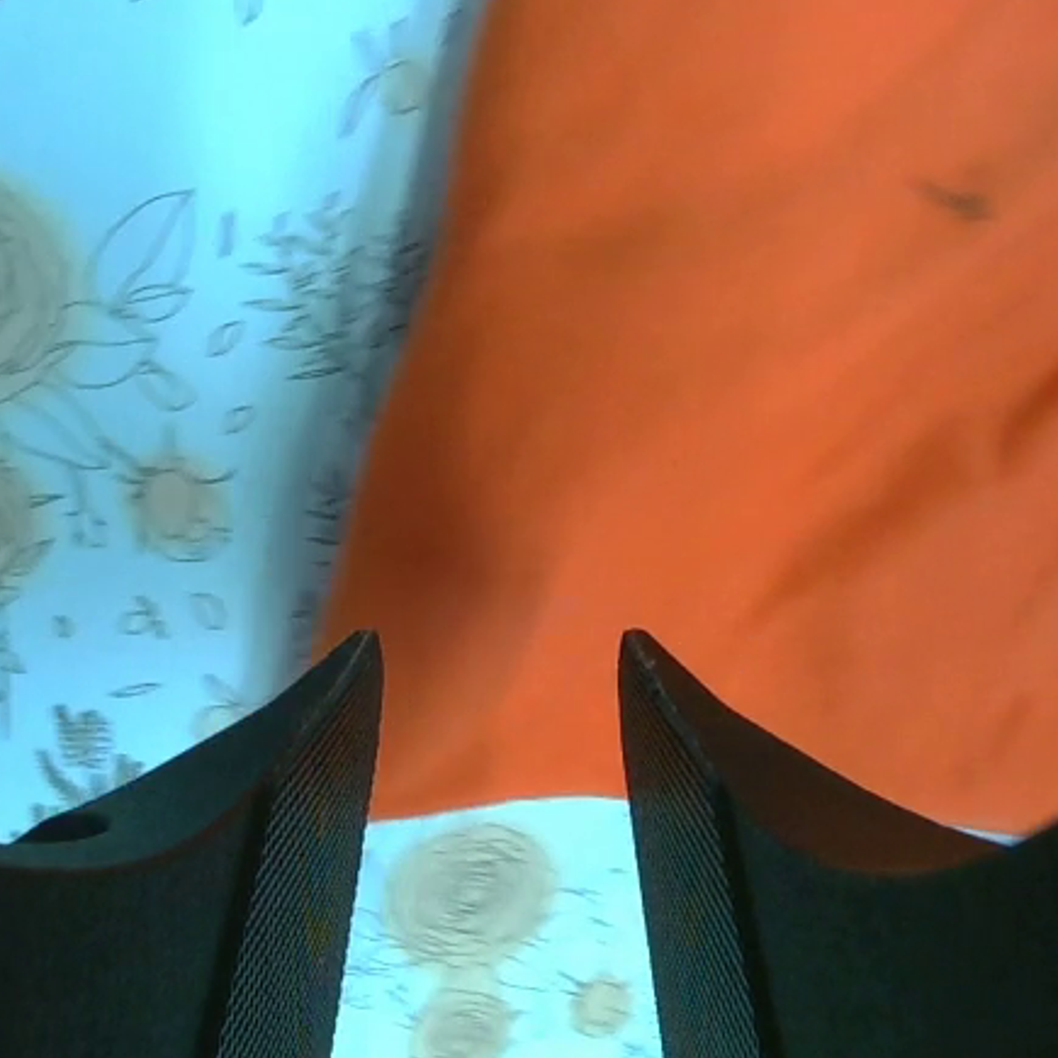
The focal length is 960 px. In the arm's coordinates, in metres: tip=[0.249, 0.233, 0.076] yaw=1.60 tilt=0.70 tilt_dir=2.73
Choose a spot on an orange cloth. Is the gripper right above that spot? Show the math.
Orange cloth: at (850, 346)
Where the gripper would land: (418, 564)
Offset right in the image ≈ 0.090 m
Offset up in the image ≈ 0.042 m
Image right, in the arm's axes = (cos(yaw), sin(yaw)) = (cos(1.60), sin(1.60)) = (-0.029, 1.000)
Image up, in the arm's axes = (-sin(yaw), cos(yaw)) = (-1.000, -0.029)
Move = offset right × image right + offset up × image up = 0.090 × (-0.029, 1.000) + 0.042 × (-1.000, -0.029) = (-0.045, 0.089) m
Goal = tip + move = (0.249, 0.233) + (-0.045, 0.089) = (0.204, 0.322) m
Distance to move = √((-0.045)² + 0.089²) = 0.100 m
Lined up (within 0.02 m)? 0.100 ≥ 0.02, so no
